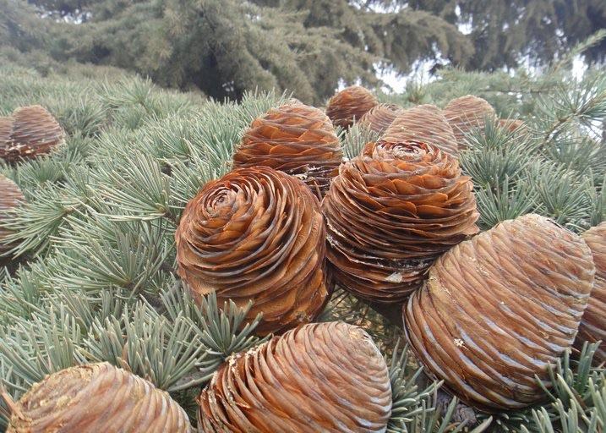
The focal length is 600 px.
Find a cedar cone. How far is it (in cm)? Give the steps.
Location: (502, 310)
Edges: (444, 381), (566, 231)
Apparent span = sqrt((566 - 444)^2 + (381 - 231)^2) = 193 px
Physical span: about 8.0 cm
Depth = focal length * physical span / apparent span = 600 * 8.0 / 193 = 24.9 cm
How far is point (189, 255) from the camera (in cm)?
27.2
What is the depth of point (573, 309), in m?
0.243
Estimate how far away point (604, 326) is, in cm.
25.6
